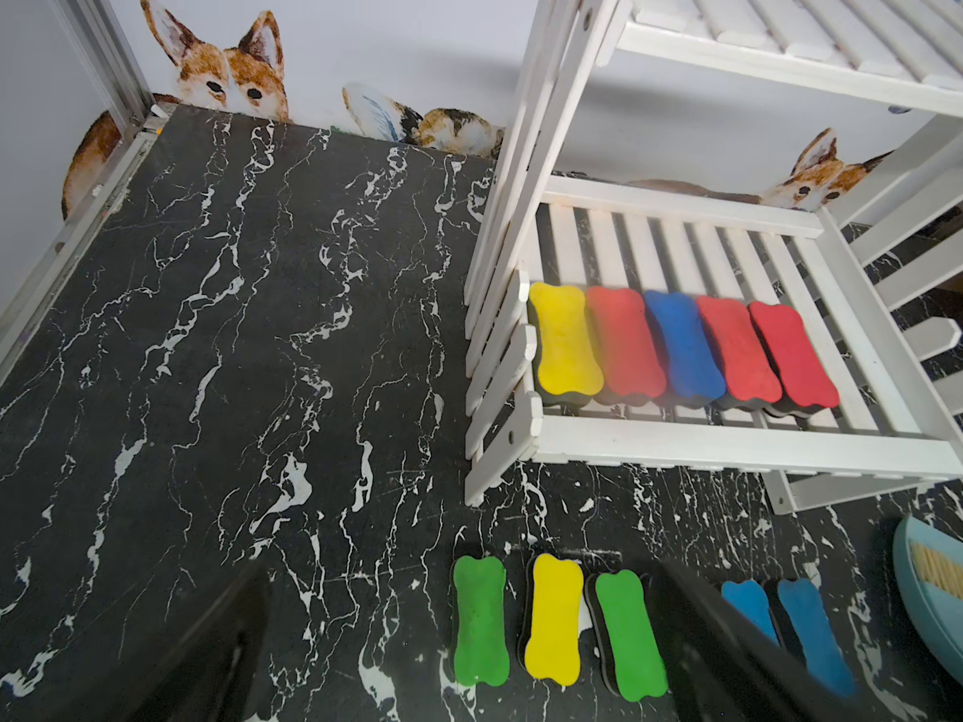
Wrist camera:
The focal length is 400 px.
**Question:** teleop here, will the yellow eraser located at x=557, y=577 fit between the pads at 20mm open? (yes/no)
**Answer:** No.

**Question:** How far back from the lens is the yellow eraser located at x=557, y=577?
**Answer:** 297mm.

